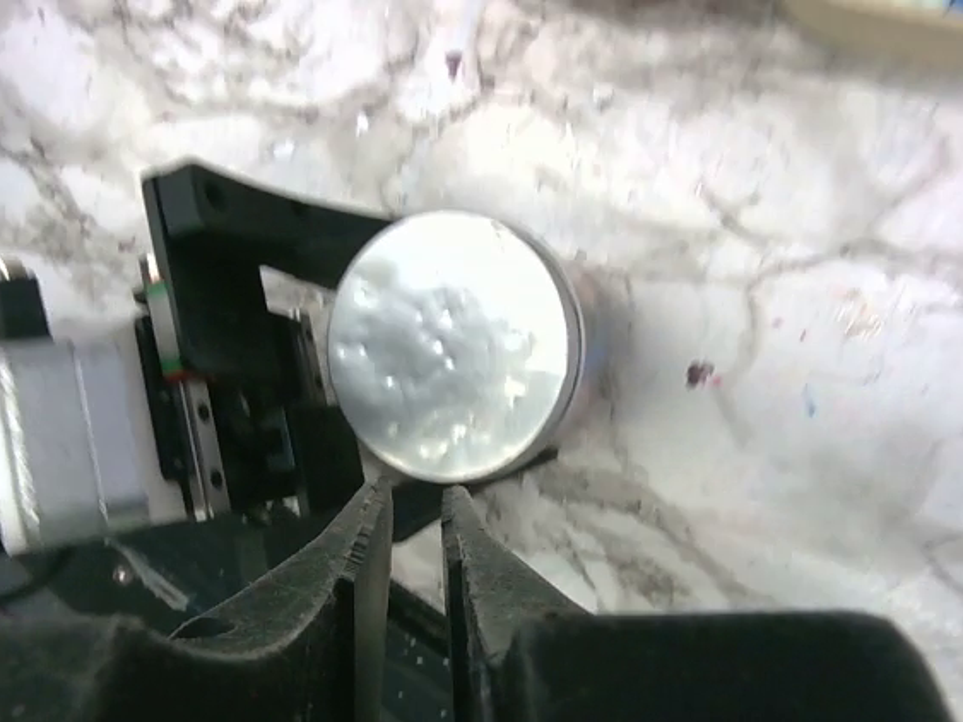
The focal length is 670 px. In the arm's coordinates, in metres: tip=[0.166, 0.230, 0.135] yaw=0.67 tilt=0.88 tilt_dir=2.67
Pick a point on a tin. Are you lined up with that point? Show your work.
Tin: at (452, 343)
Spot straight below the gripper: (506, 465)
Gap right in the image ≈ -0.016 m
Gap up in the image ≈ 0.036 m
Image right, in the arm's axes = (cos(yaw), sin(yaw)) = (cos(0.67), sin(0.67)) = (0.784, 0.621)
Image up, in the arm's axes = (-sin(yaw), cos(yaw)) = (-0.621, 0.784)
Move = gap right × image right + gap up × image up = -0.016 × (0.784, 0.621) + 0.036 × (-0.621, 0.784) = (-0.035, 0.018) m
Goal = tip + move = (0.166, 0.230) + (-0.035, 0.018) = (0.131, 0.248) m
Length of the move = √((-0.035)² + 0.018²) = 0.039 m
Lined up (within 0.02 m)? 0.039 ≥ 0.02, so no
